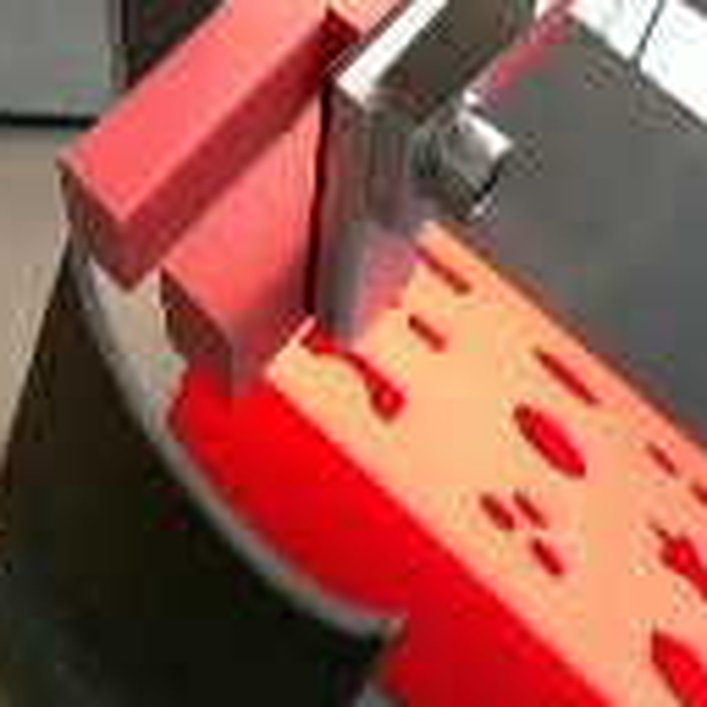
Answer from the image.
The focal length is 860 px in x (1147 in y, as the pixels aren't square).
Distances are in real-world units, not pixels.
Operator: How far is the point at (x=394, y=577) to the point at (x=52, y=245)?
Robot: 19.0 cm.
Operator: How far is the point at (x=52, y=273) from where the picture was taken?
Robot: 35.8 cm.
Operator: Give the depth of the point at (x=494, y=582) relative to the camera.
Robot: 28.8 cm.
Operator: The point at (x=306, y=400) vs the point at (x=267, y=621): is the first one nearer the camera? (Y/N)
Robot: N.
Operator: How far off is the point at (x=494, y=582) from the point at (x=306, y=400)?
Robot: 7.5 cm.
